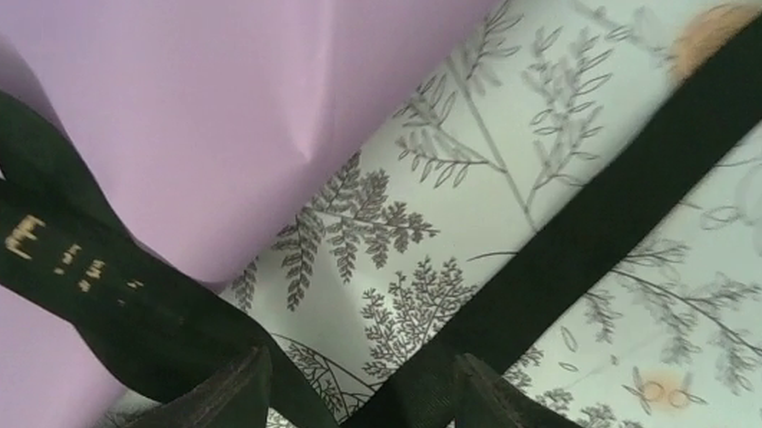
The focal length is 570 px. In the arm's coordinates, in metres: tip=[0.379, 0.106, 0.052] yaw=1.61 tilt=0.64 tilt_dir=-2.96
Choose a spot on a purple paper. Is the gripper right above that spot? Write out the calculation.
Purple paper: pixel (211, 78)
Spot straight below the gripper: (373, 321)
Gap right in the image ≈ -0.033 m
Gap up in the image ≈ 0.070 m
Image right, in the arm's axes = (cos(yaw), sin(yaw)) = (cos(1.61), sin(1.61)) = (-0.039, 0.999)
Image up, in the arm's axes = (-sin(yaw), cos(yaw)) = (-0.999, -0.039)
Move = gap right × image right + gap up × image up = -0.033 × (-0.039, 0.999) + 0.070 × (-0.999, -0.039) = (-0.069, -0.036) m
Goal = tip + move = (0.379, 0.106) + (-0.069, -0.036) = (0.310, 0.070) m
Distance to move = √((-0.069)² + (-0.036)²) = 0.078 m
Lined up (within 0.02 m)? 0.078 ≥ 0.02, so no
